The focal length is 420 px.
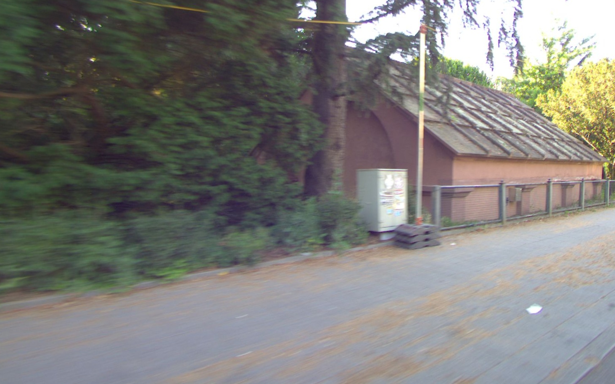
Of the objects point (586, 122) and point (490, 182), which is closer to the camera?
point (490, 182)

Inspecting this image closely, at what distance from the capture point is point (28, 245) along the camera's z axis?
399 centimetres

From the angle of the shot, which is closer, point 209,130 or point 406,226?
point 209,130

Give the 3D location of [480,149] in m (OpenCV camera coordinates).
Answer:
(4.27, -1.01, 9.99)

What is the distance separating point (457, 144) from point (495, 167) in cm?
214

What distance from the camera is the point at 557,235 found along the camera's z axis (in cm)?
773

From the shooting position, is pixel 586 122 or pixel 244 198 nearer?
pixel 244 198

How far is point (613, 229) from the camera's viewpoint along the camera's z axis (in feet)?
28.2

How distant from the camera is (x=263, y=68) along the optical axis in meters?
6.00

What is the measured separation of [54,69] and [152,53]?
119 centimetres

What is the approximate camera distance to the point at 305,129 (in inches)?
267

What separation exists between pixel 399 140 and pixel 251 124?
19.1ft

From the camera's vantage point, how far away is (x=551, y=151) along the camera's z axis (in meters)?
13.3

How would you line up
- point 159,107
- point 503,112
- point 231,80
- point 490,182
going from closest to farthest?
point 159,107 < point 231,80 < point 490,182 < point 503,112

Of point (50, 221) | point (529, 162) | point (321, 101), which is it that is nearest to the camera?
point (50, 221)

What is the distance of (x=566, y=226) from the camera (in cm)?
882

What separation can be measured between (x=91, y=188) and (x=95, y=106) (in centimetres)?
119

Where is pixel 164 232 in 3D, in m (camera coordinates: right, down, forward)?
(-1.56, 0.42, 4.73)

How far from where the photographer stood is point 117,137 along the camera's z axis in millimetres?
5091

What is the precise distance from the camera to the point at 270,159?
281 inches

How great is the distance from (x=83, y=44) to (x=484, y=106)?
13.5m

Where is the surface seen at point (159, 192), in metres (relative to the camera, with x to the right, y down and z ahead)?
(-1.98, 0.00, 5.79)

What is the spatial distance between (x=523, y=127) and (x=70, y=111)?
1378 centimetres
